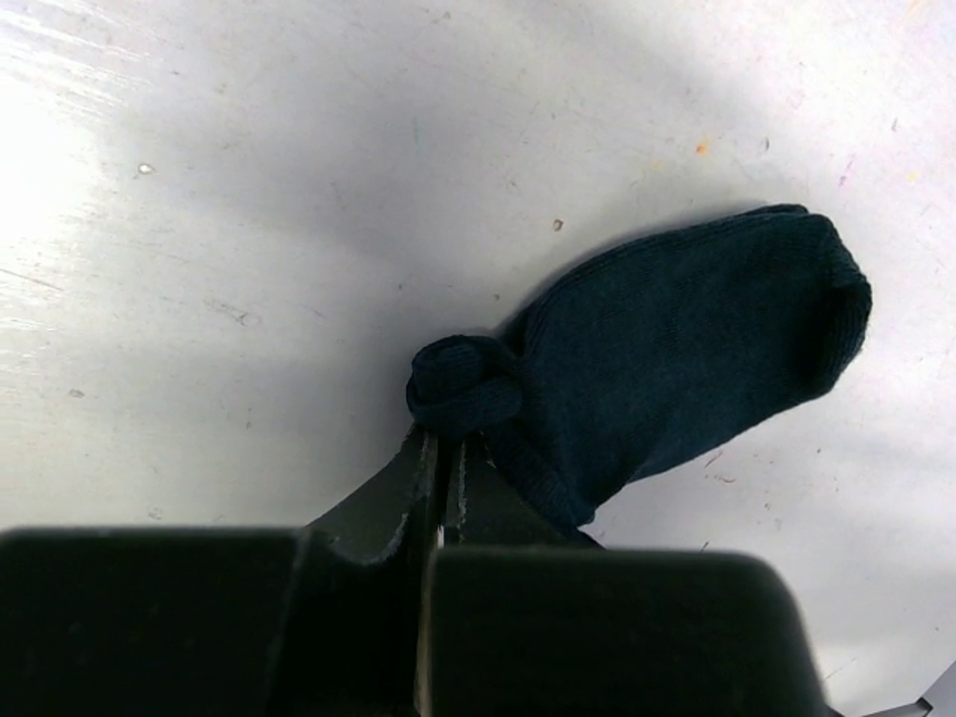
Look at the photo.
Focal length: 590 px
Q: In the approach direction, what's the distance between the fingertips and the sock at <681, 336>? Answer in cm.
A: The approach-axis offset between the TCP and the sock at <681, 336> is 3.2 centimetres.
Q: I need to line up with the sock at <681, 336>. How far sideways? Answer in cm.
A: Lining my fingers up with the sock at <681, 336> takes a sideways move of 6.5 centimetres right.
